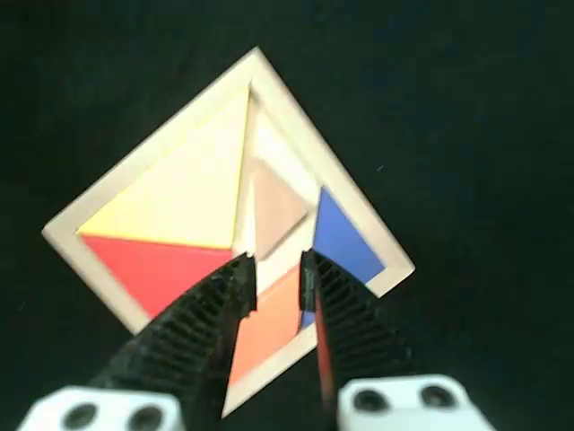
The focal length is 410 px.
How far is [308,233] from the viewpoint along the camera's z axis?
194mm

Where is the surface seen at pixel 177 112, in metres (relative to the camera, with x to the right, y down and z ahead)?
(-0.046, -0.042, 0.179)

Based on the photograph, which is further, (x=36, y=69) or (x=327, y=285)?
(x=36, y=69)

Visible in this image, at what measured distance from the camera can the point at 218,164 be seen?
18.4 cm

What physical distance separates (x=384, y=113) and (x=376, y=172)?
0.089 feet

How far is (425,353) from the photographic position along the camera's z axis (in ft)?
0.30

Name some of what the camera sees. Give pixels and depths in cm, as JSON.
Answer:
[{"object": "tan triangle", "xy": [274, 207], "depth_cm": 19.0}, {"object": "tray", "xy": [148, 148], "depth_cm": 18.0}]

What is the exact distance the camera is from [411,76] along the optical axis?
0.18 metres

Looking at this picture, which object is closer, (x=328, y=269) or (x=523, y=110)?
(x=328, y=269)

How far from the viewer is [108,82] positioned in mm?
174

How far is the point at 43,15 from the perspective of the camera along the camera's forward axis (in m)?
0.17

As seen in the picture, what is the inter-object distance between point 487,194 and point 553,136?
0.133ft

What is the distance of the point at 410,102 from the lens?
18.5 cm

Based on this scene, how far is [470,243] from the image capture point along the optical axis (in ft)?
0.66

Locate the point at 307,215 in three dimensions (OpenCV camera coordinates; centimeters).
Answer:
(1.2, 0.3, 19.2)

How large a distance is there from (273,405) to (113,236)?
0.387 ft

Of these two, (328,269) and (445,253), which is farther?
(445,253)

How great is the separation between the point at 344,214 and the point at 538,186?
0.10 m
